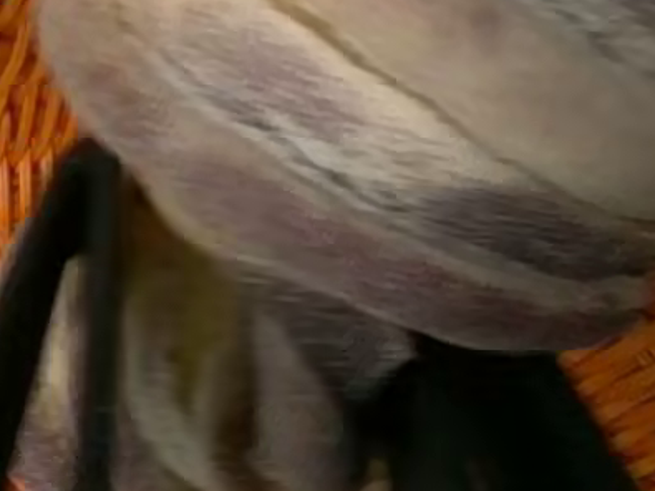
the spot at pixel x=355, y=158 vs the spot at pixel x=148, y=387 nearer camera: the spot at pixel x=355, y=158
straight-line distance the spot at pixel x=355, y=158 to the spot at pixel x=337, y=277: 11 mm
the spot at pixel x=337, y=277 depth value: 82 mm
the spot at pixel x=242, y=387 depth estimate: 94 mm
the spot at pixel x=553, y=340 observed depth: 85 mm
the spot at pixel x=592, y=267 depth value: 81 mm
